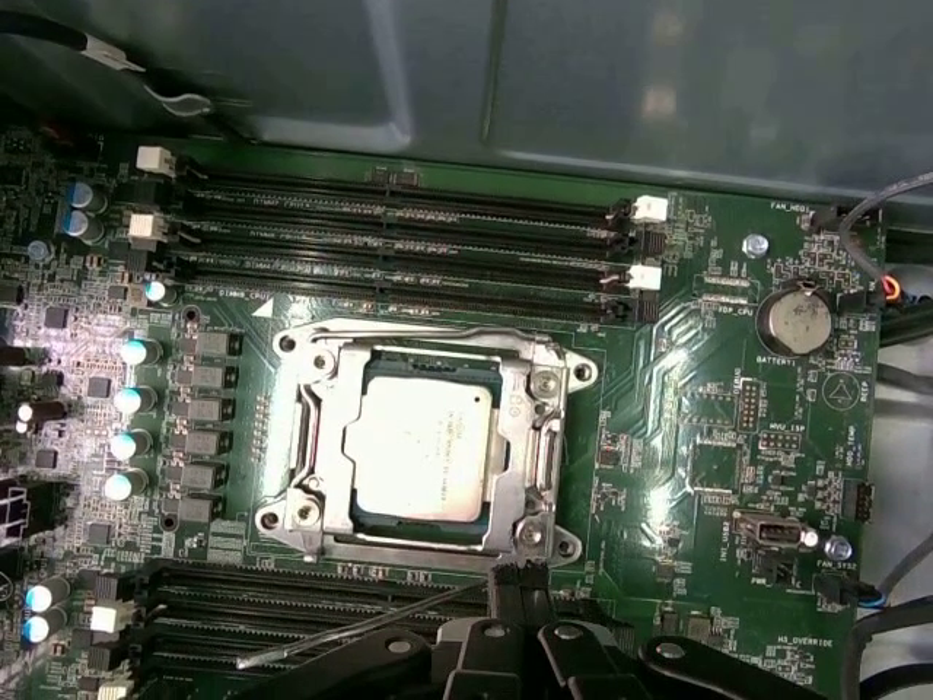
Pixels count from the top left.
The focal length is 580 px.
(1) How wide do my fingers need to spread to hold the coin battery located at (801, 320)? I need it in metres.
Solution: 0.023
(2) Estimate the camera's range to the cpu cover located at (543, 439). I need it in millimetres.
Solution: 177
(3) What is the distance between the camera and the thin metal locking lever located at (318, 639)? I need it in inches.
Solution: 6.9
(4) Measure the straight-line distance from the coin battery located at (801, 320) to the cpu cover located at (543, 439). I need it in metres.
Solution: 0.089
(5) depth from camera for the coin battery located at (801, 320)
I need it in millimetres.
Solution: 179
